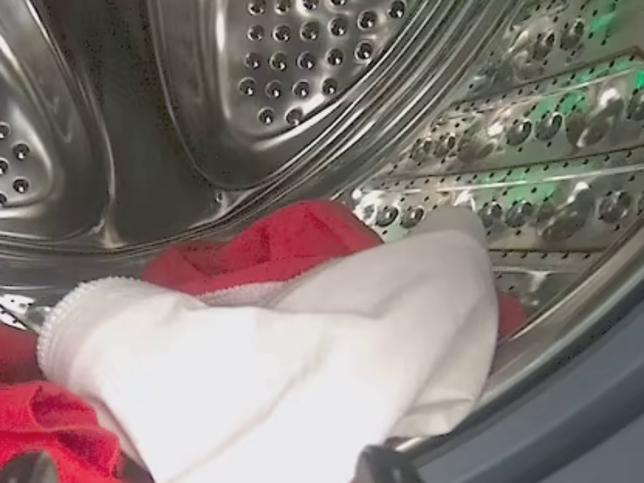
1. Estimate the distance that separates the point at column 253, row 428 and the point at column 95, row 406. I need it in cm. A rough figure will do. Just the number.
4
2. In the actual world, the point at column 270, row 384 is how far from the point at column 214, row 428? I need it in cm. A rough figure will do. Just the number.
2
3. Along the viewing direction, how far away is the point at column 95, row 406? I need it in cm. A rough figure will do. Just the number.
19
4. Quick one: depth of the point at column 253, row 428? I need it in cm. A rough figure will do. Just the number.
18
